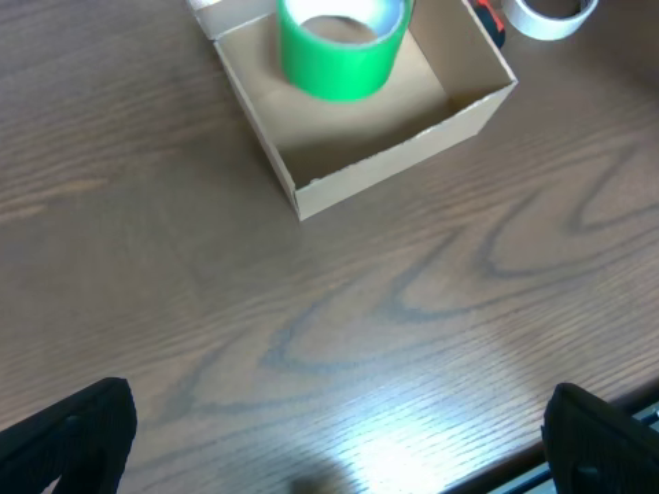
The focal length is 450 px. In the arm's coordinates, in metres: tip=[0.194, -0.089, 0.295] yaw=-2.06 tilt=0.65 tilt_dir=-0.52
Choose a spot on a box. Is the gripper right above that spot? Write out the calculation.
Box: pixel (338, 144)
Going straight down, the gripper lands at: (325, 350)
Gap right in the picture ≈ 0.009 m
Gap up in the picture ≈ 0.193 m
Picture right, in the arm's axes = (cos(yaw), sin(yaw)) = (cos(-2.06), sin(-2.06)) = (-0.470, -0.883)
Picture up, in the arm's axes = (-sin(yaw), cos(yaw)) = (0.883, -0.470)
Move = gap right · picture right + gap up · picture up = 0.009 · (-0.470, -0.883) + 0.193 · (0.883, -0.470) = (0.166, -0.099) m
Goal = tip + move = (0.194, -0.089) + (0.166, -0.099) = (0.360, -0.188) m
Distance to move = √(0.166² + (-0.099)²) = 0.193 m
Lined up (within 0.02 m)? 0.193 ≥ 0.02, so no
